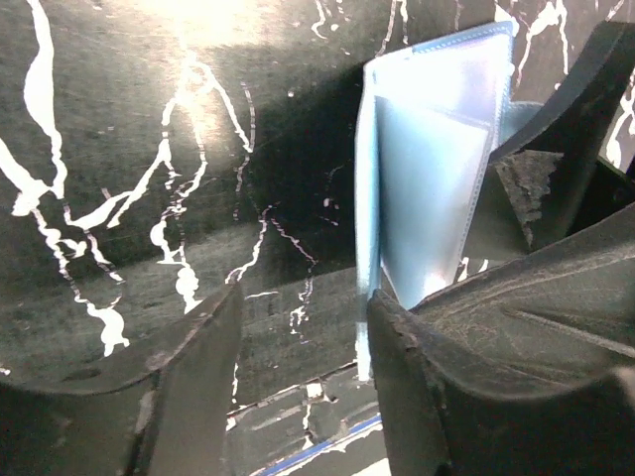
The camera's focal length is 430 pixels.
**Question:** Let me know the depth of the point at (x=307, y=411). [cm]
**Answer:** 26.8 centimetres

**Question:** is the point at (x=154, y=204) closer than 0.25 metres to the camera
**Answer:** Yes

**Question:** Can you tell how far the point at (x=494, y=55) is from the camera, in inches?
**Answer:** 7.7 inches

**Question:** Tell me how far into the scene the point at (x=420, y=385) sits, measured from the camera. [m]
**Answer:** 0.080 metres

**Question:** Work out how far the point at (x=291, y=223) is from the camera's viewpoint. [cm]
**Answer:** 19.2 centimetres

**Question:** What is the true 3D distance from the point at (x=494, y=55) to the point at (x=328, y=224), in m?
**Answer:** 0.107 metres

